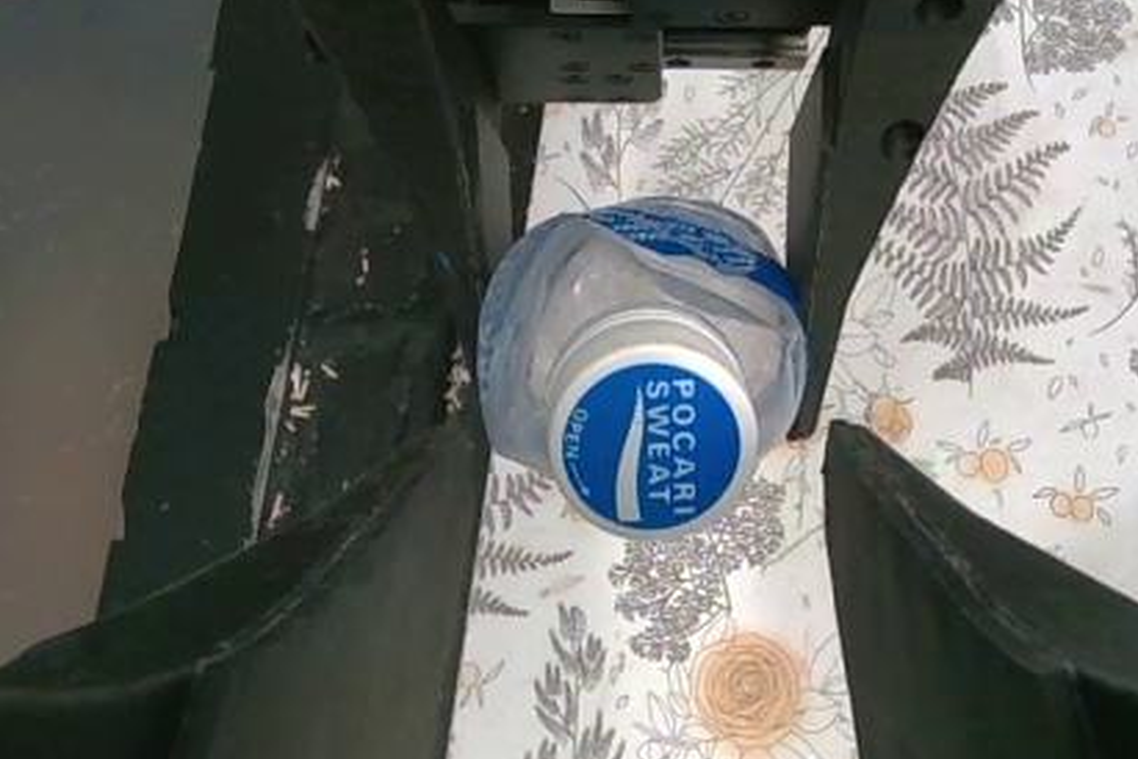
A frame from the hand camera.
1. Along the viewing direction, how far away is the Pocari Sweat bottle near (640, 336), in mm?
153 mm or so.
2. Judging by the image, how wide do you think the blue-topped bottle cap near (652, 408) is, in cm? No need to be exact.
About 3 cm.
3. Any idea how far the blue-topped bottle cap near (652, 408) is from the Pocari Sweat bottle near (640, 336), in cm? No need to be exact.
My estimate is 1 cm.
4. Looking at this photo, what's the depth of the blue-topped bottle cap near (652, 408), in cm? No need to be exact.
Approximately 15 cm.
